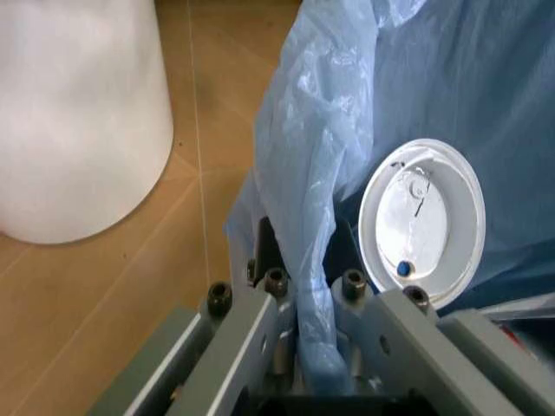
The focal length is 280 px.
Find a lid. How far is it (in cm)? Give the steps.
Pixel: (422, 211)
Opposite edges: (362, 201), (484, 239)
Apparent size = sqrt((484 - 362)^2 + (239 - 201)^2) = 128 px
Actual size ≈ 8.2 cm
Distance from the camera = focal length * actual size / apparent size = 280 * 8.2 / 128 = 17.9 cm
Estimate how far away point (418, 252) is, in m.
0.199
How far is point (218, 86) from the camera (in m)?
0.628
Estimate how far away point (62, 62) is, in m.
0.281
